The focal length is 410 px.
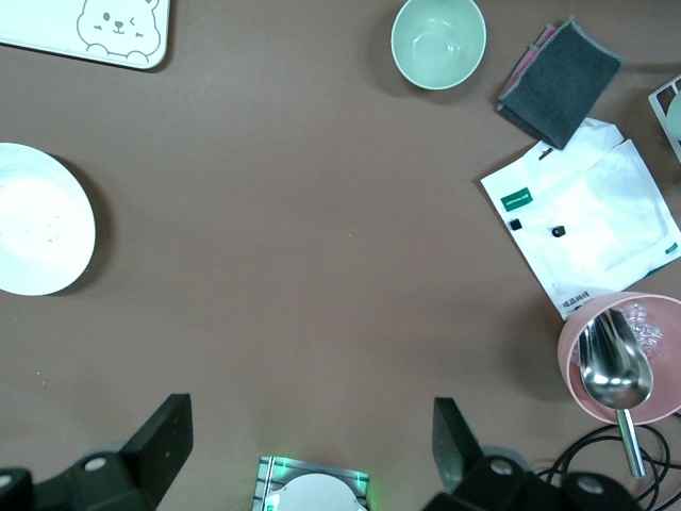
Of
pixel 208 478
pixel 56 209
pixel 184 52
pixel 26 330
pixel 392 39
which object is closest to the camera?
pixel 392 39

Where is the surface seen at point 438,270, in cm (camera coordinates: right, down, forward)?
(14.8, 2.1, 63.8)

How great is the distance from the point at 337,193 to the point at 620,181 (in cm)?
41.5

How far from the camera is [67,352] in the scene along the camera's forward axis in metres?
0.68

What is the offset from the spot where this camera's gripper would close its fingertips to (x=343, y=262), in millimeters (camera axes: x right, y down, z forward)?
(11, -52, 474)

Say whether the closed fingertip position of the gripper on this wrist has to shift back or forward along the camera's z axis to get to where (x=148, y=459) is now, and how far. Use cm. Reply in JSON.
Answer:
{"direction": "back", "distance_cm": 4.8}

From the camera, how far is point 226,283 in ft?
2.13

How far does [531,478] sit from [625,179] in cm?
63.6

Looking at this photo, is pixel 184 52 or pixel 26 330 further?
pixel 26 330

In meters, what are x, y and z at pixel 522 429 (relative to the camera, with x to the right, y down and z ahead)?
(0.307, 0.294, 0.697)

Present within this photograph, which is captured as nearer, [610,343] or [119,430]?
[610,343]

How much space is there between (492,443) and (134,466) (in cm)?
72.0

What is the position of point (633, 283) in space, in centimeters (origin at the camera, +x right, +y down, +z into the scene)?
(45.0, 4.1, 63.2)

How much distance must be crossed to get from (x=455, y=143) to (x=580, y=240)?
24.0cm

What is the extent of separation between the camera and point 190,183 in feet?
2.02

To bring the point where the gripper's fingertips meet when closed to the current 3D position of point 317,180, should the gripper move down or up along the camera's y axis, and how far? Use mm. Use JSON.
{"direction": "up", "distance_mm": 173}

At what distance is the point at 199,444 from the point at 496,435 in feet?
1.69

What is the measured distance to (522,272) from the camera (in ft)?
2.09

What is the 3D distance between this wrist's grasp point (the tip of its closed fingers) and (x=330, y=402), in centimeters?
56.1

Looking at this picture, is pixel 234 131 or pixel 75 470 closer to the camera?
pixel 75 470

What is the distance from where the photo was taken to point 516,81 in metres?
0.55

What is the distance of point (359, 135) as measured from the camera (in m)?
0.59

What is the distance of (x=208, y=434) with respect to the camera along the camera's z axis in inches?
27.98

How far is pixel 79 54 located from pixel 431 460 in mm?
839

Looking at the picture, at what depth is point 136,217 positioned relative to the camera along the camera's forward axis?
2.061ft

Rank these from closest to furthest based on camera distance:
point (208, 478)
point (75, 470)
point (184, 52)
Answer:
point (75, 470)
point (184, 52)
point (208, 478)

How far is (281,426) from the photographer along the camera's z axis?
70.4 centimetres
